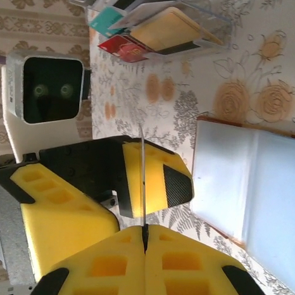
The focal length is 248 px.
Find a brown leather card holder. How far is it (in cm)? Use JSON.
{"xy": [266, 201], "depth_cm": 17.1}
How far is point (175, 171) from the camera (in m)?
0.15
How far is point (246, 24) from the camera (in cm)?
18.7
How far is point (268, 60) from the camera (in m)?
0.17
